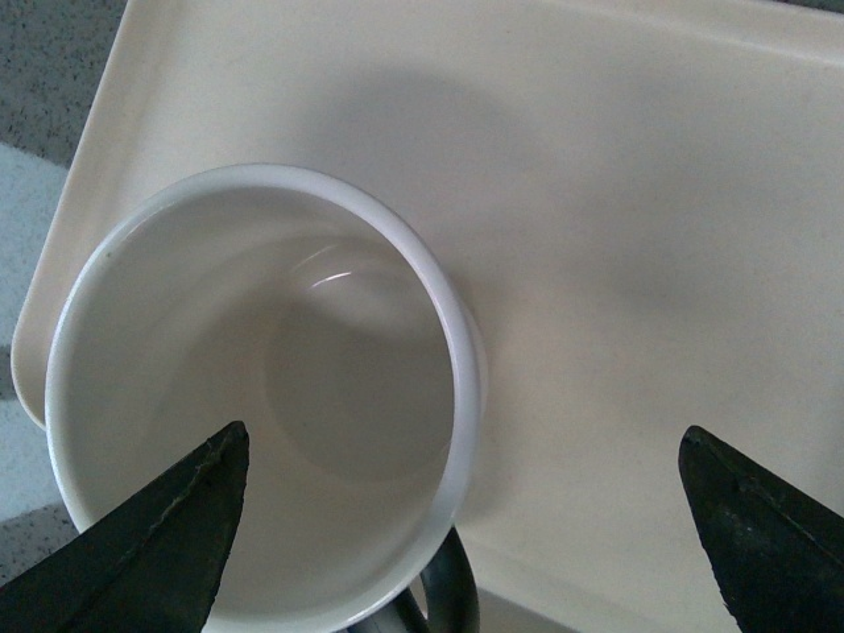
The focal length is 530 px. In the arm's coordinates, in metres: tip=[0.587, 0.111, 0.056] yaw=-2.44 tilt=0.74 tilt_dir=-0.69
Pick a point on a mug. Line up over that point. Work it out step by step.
Mug: at (367, 396)
Where the gripper would land: (463, 440)
Gap right in the image ~ -0.040 m
Gap up in the image ~ 0.014 m
Image right, in the arm's axes = (cos(yaw), sin(yaw)) = (cos(-2.44), sin(-2.44)) = (-0.764, -0.645)
Image up, in the arm's axes = (-sin(yaw), cos(yaw)) = (0.645, -0.764)
Move = gap right * image right + gap up * image up = -0.040 * (-0.764, -0.645) + 0.014 * (0.645, -0.764) = (0.040, 0.015) m
New position = tip + move = (0.587, 0.111) + (0.040, 0.015) = (0.627, 0.126) m
Length of the move = sqrt(0.040**2 + 0.015**2) = 0.043 m
Already lined up (within 0.02 m)? 0.043 >= 0.02, so no
